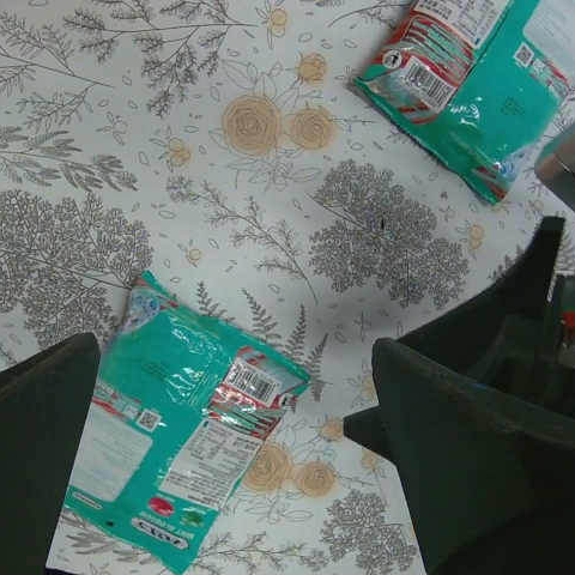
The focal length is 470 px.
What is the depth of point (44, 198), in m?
0.301
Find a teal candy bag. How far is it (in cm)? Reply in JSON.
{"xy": [192, 392], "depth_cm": 29.7}
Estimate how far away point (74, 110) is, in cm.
29.7
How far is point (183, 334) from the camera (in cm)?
29.4
